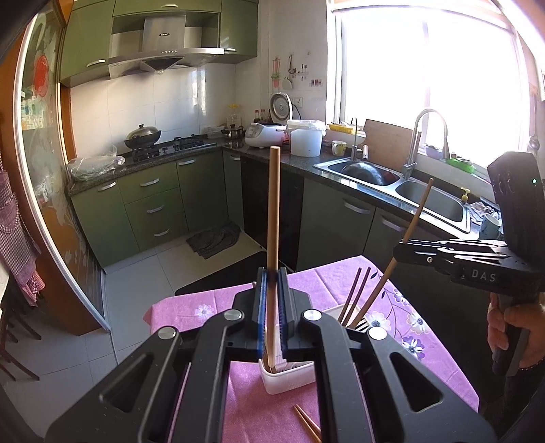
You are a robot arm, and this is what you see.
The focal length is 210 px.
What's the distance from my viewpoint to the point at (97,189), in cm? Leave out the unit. 107.0
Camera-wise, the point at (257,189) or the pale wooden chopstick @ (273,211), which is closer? pale wooden chopstick @ (273,211)
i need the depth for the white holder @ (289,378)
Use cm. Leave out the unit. 19.9
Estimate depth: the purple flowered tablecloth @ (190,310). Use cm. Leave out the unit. 41.4
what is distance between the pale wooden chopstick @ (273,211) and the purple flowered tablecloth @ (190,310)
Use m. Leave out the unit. 0.402
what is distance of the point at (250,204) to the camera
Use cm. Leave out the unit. 153.8
